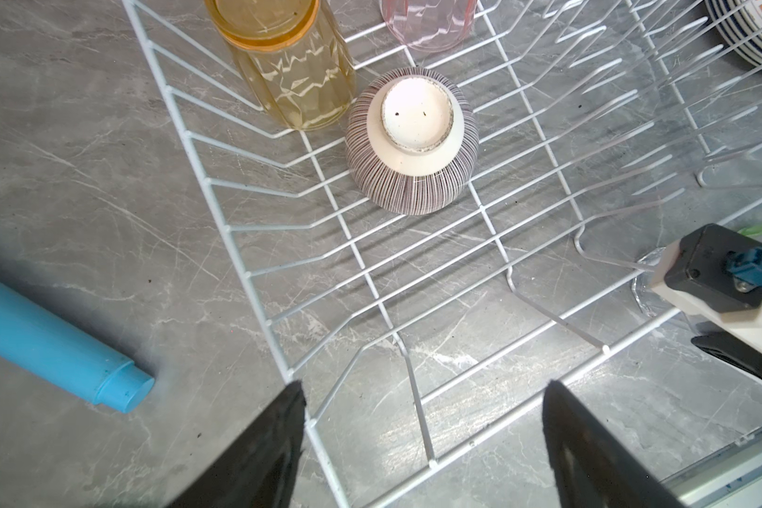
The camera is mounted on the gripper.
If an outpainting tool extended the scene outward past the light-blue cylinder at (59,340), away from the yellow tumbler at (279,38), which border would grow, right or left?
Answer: left
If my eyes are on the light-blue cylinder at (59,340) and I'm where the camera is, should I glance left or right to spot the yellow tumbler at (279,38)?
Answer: right
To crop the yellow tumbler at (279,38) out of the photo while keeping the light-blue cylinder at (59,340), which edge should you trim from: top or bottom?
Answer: top
